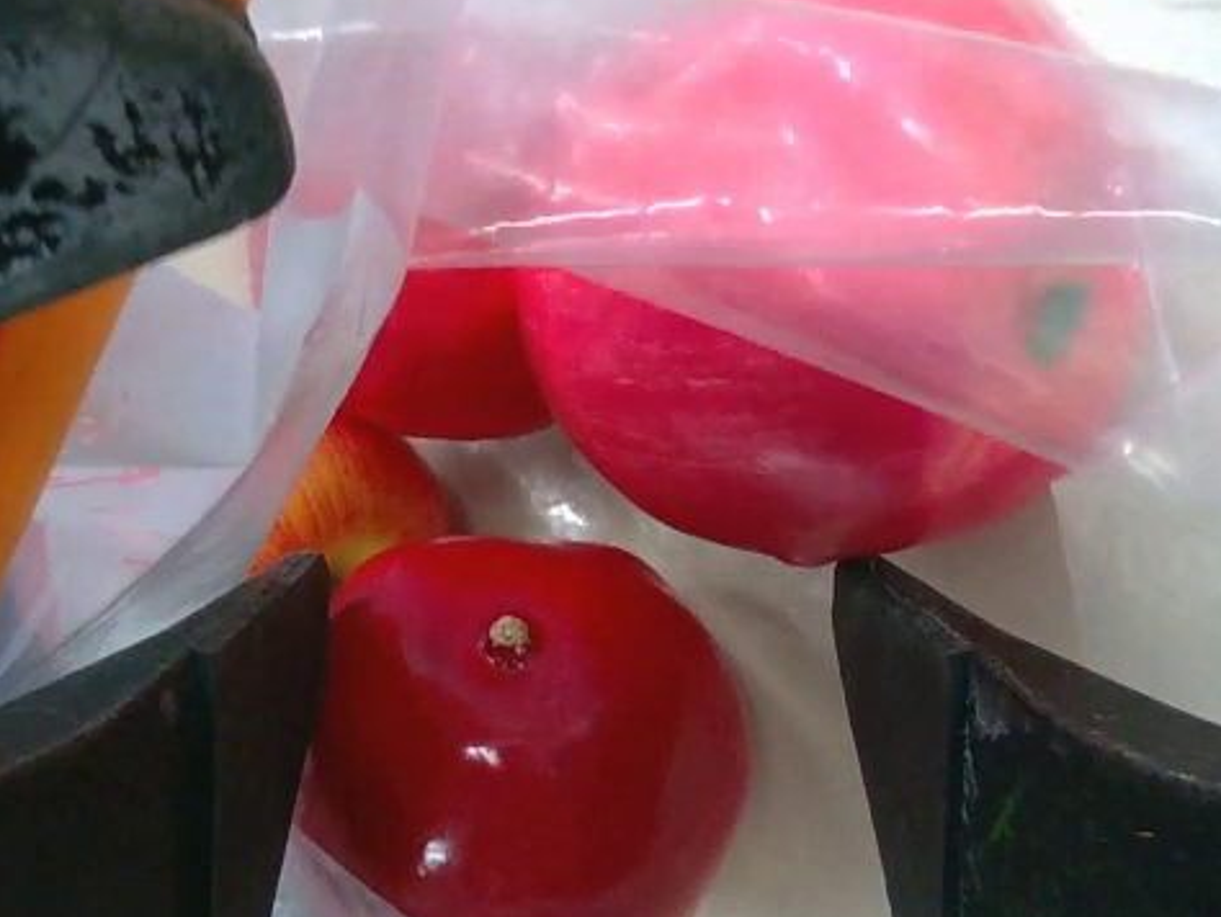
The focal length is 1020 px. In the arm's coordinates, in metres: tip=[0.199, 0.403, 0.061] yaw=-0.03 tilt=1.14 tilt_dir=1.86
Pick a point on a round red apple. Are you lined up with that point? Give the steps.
Round red apple: pixel (529, 763)
Going straight down, the gripper lands at: (581, 574)
Offset right in the image ≈ 0.005 m (measured in the arm's xy plane; from this camera angle, the point appears left of the landing spot)
Offset up in the image ≈ -0.025 m
Image right, in the arm's axes = (cos(yaw), sin(yaw)) = (cos(-0.03), sin(-0.03)) = (1.000, -0.030)
Image up, in the arm's axes = (-sin(yaw), cos(yaw)) = (0.030, 1.000)
Move = offset right × image right + offset up × image up = 0.005 × (1.000, -0.030) + (-0.025) × (0.030, 1.000) = (0.004, -0.025) m
Goal = tip + move = (0.199, 0.403) + (0.004, -0.025) = (0.203, 0.378) m
Distance to move = √(0.004² + (-0.025)²) = 0.025 m
Lined up (within 0.02 m)? 0.025 ≥ 0.02, so no
